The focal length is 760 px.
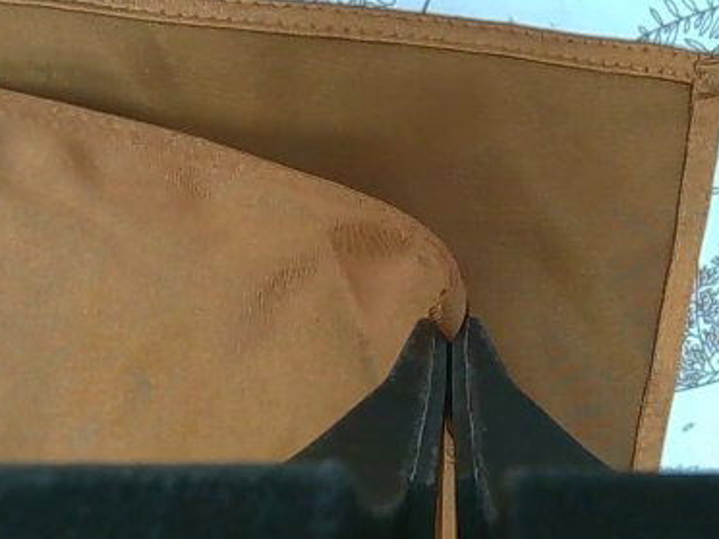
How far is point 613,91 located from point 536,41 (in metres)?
0.023

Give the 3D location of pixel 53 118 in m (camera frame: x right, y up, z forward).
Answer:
(-0.070, 0.035, 0.183)

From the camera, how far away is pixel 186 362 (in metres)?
0.201

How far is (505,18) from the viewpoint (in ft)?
0.581

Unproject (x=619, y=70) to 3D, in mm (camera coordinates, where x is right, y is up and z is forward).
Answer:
(64, 49, 179)

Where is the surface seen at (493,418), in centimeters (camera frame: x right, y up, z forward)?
(1.6, -1.8, 9.2)

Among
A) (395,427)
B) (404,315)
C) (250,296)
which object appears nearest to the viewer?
(395,427)

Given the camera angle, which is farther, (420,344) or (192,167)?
(192,167)

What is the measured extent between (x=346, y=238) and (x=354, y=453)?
4.07 inches

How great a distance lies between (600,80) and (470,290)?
0.206ft

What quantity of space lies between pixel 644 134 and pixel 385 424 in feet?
0.416

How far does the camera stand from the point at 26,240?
193mm

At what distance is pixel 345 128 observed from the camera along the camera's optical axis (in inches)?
7.30

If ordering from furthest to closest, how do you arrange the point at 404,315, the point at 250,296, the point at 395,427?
the point at 250,296 > the point at 404,315 > the point at 395,427

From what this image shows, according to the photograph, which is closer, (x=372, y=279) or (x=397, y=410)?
(x=397, y=410)

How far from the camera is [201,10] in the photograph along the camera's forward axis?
0.178 metres

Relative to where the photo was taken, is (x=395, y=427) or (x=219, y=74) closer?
(x=395, y=427)

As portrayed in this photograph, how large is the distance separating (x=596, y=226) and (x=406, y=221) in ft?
0.181

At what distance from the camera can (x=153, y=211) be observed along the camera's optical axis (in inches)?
7.51

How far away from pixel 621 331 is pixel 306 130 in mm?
99

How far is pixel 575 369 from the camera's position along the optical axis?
20.4 centimetres

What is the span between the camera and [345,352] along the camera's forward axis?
18.9 centimetres

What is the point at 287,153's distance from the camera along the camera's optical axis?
7.38 inches
